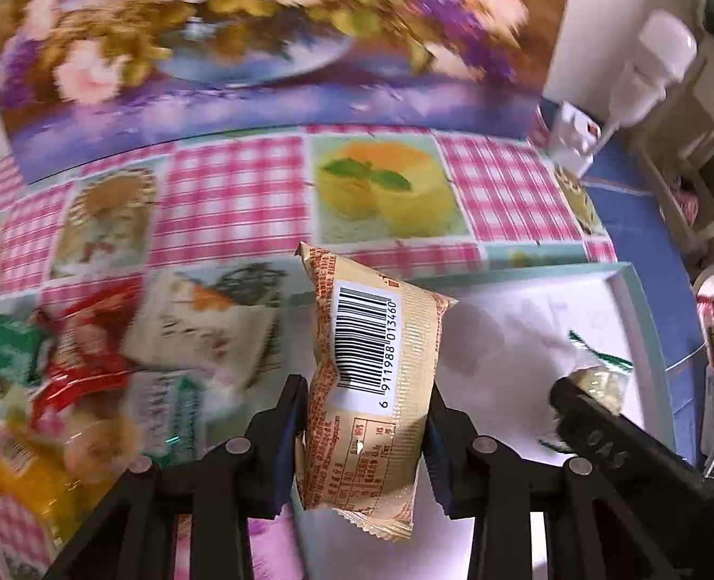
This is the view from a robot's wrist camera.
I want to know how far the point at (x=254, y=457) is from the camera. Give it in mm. 72 millimeters.
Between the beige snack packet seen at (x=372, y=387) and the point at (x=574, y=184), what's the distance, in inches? 13.4 inches.
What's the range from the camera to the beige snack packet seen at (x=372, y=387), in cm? 9.2 centimeters.
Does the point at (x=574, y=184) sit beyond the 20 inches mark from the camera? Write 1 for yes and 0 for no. 0
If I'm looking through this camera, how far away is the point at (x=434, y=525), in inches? 6.2 inches.
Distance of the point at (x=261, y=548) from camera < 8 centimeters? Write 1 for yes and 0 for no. 0
